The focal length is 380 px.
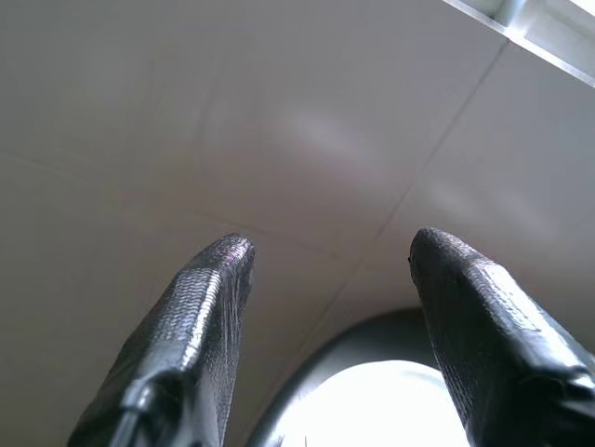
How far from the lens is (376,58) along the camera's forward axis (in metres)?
0.28

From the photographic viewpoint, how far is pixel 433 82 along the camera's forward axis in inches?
11.43

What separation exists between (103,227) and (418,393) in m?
0.30

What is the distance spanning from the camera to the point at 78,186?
1.064 feet

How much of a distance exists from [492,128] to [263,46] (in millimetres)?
200

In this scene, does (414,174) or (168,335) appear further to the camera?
(414,174)

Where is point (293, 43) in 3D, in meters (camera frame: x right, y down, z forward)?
(-0.003, -0.124, 0.266)

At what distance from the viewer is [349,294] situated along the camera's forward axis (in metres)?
0.41

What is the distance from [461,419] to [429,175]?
287 millimetres

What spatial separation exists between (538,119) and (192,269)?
340 mm

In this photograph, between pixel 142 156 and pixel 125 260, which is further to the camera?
pixel 125 260

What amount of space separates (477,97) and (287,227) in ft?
0.64

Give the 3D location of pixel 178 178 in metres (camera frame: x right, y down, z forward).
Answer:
(-0.102, -0.035, 0.322)

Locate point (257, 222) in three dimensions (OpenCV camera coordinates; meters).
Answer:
(-0.037, 0.003, 0.352)

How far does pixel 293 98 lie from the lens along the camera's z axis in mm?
288

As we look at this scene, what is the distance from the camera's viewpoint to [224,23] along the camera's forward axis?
0.26m

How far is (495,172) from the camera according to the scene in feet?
1.11

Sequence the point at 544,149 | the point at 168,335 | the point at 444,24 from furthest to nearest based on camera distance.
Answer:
the point at 544,149 → the point at 444,24 → the point at 168,335

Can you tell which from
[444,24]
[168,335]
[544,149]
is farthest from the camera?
[544,149]

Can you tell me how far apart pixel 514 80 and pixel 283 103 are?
7.22 inches

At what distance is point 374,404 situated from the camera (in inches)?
10.30

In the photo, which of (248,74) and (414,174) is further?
(414,174)

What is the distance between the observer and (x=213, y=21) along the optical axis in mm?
256
